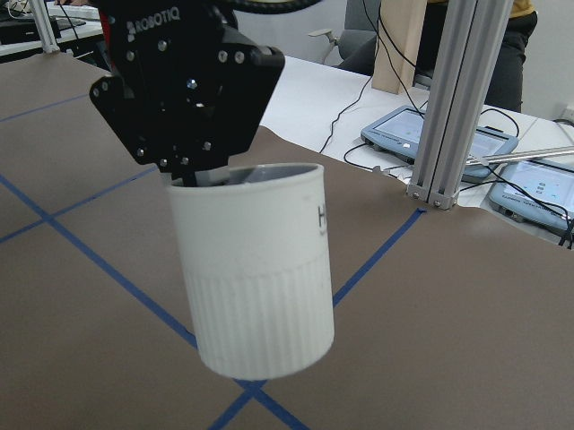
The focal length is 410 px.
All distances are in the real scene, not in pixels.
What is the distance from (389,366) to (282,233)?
0.855 ft

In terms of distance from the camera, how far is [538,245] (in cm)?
54.1

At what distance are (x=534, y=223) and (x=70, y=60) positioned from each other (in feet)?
4.056

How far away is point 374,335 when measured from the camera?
428mm

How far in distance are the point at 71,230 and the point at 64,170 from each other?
17.6 centimetres

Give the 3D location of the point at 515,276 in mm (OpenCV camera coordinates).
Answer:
(271, 75, 495)

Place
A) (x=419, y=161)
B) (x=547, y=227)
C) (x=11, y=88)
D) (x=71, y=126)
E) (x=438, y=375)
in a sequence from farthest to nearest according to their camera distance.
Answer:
(x=11, y=88) → (x=71, y=126) → (x=547, y=227) → (x=419, y=161) → (x=438, y=375)

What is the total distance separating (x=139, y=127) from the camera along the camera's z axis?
0.827 feet

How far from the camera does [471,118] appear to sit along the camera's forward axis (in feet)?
1.681

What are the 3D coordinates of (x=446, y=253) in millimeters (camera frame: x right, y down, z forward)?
(201, 51, 527)

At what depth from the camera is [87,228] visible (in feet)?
1.863

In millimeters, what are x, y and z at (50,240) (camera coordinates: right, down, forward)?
(-313, 36, 547)

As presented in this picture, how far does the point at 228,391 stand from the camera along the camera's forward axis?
37.8 cm

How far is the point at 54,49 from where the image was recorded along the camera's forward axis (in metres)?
1.223

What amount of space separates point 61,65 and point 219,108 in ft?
3.738

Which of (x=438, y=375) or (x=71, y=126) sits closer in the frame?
(x=438, y=375)

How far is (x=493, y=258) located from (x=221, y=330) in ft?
1.391

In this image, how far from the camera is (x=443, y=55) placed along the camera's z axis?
496 millimetres

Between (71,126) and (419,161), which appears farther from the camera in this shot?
(71,126)

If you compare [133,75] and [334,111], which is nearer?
[133,75]

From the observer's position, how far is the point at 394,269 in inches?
19.88

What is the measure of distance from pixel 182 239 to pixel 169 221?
0.384 meters

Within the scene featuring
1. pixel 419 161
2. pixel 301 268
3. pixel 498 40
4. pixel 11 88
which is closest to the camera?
pixel 301 268
